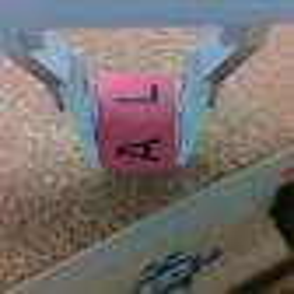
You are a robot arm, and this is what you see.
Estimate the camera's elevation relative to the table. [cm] The camera is at 16.3 cm.
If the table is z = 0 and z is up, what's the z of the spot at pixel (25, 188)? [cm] It's 0.0 cm up.
